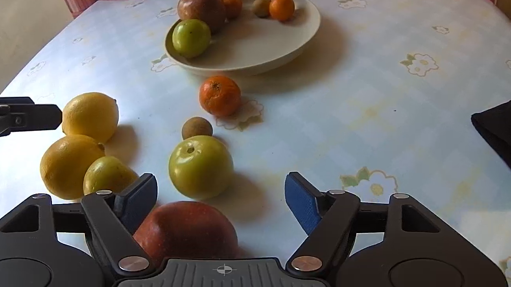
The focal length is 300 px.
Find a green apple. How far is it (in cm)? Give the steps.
Pixel: (200, 163)
Endpoints: (186, 139), (215, 196)
Size in pixels = √((215 - 186)² + (196 - 139)²) = 64 px
Actual size ≈ 4.6 cm
Depth = focal length × actual size / size in pixels = 300 × 4.6 / 64 = 21.6 cm
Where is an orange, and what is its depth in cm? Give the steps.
Pixel: (220, 94)
Endpoints: (199, 96), (240, 96)
Size in pixels = 240 - 199 = 41 px
Actual size ≈ 3.8 cm
Depth = focal length × actual size / size in pixels = 300 × 3.8 / 41 = 27.8 cm
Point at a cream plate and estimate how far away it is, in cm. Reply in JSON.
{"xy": [250, 46], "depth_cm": 34.9}
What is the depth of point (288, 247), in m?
0.176
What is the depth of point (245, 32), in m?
0.375
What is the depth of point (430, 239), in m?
0.055
